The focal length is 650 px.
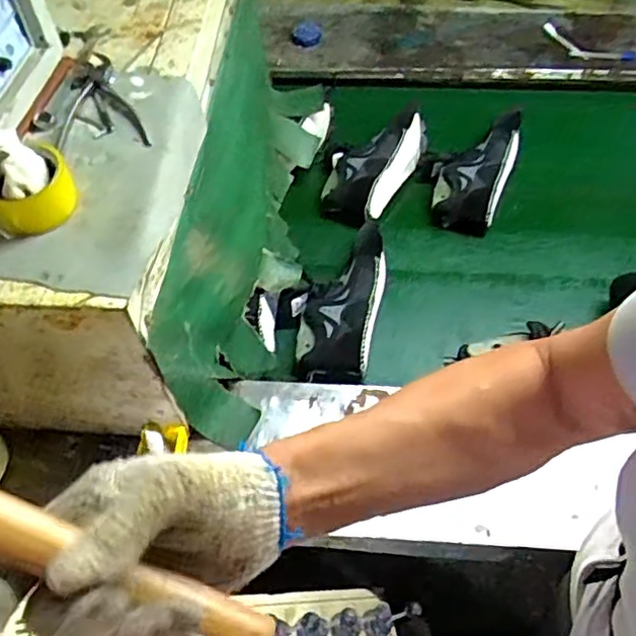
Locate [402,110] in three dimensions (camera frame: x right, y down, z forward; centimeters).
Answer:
(17.7, -43.3, 136.5)

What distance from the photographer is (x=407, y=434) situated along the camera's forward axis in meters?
0.42

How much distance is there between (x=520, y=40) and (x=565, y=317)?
668mm

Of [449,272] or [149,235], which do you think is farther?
[449,272]

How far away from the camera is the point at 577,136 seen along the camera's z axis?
126.6 centimetres

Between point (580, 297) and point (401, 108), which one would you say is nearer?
point (580, 297)

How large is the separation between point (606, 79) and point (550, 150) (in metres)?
0.29

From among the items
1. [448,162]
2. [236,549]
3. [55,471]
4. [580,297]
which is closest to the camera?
[236,549]

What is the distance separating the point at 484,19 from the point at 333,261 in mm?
710

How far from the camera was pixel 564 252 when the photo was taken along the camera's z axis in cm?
117.8

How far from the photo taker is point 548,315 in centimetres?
113.1

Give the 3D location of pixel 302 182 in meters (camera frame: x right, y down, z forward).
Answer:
(-0.030, -0.261, 1.259)

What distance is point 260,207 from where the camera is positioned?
1.13 meters

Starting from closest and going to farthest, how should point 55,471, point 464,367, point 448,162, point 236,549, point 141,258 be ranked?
point 236,549 → point 464,367 → point 141,258 → point 55,471 → point 448,162

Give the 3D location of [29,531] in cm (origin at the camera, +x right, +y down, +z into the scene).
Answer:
(-13.4, 9.9, 30.4)

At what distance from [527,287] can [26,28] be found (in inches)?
34.16

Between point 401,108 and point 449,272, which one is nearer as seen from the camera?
point 449,272

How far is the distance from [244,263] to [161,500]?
74.3 centimetres

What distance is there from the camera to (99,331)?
2.324 ft

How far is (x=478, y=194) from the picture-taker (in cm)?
121.2

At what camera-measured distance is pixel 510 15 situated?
4.805ft

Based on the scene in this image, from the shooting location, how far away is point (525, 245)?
1.22 meters

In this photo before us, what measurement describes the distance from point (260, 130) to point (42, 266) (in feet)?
1.90
